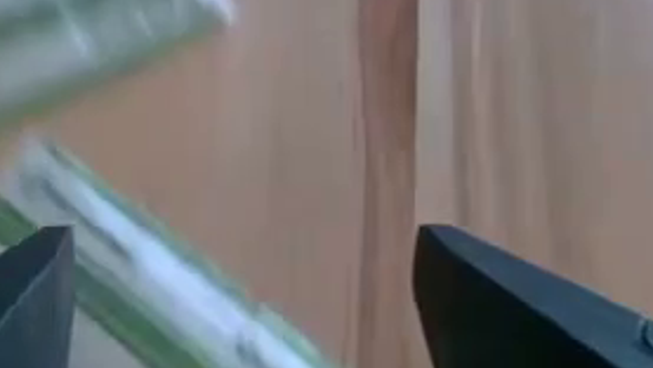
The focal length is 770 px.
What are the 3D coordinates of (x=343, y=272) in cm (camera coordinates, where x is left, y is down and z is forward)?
(-0.2, 1.7, 15.2)

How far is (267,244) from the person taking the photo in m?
0.150

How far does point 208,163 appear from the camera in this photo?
0.154m

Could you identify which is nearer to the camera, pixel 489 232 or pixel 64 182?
pixel 64 182

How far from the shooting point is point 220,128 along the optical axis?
6.22 inches

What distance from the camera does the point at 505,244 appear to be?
165 millimetres

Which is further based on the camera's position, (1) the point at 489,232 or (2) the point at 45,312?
(1) the point at 489,232

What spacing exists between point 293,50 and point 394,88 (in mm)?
24

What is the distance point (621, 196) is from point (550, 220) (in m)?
0.019

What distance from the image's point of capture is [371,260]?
6.09 inches

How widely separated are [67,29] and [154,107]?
2.7 centimetres

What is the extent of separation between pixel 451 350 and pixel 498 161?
8.1 cm

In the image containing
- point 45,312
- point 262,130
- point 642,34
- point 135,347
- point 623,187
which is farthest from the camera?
point 642,34

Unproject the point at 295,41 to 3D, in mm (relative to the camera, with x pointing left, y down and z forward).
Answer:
(7, -33, 174)

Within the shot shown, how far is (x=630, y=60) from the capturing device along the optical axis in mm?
199

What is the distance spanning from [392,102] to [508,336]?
0.093 m

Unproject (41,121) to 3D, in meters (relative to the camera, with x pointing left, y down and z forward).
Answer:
(0.057, -0.012, 0.147)

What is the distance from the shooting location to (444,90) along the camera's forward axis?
0.179 m

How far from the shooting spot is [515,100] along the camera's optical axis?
0.602 feet

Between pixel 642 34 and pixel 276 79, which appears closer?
pixel 276 79

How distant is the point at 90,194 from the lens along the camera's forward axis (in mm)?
143

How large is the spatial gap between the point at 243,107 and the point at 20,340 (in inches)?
3.67

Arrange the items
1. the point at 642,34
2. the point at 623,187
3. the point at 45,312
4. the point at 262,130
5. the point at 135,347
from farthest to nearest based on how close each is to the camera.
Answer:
the point at 642,34
the point at 623,187
the point at 262,130
the point at 135,347
the point at 45,312
